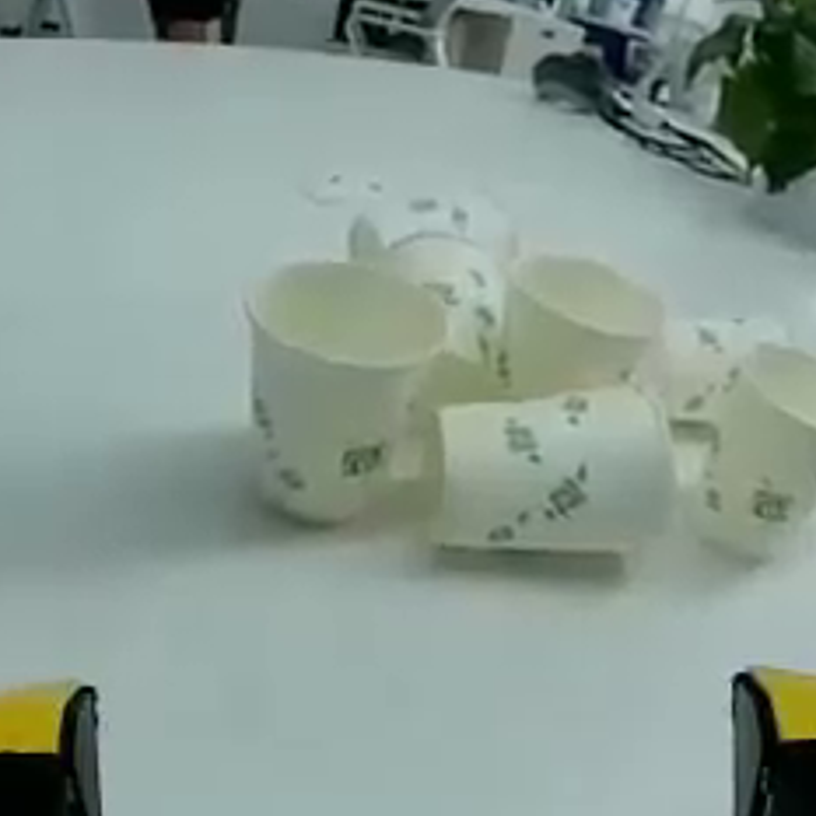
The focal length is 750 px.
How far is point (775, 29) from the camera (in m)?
0.737
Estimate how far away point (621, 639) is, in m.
0.260
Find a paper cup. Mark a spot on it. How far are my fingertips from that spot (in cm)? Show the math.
Where the fingertips would meet: pixel (392, 638), depth ≈ 12.4 cm
Paper cup: pixel (344, 415), depth ≈ 24.9 cm
Ahead = object depth - fingertip depth = 24.9 - 12.4 = 12.5 cm
Right of the fingertips ≈ -1.8 cm
Down from the fingertips ≈ -2.9 cm
Straight-line distance = sqrt(ahead^2 + right^2 + down^2) = sqrt(12.5^2 + (-1.8)^2 + (-2.9)^2) = 13.0 cm
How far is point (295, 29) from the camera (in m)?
2.663
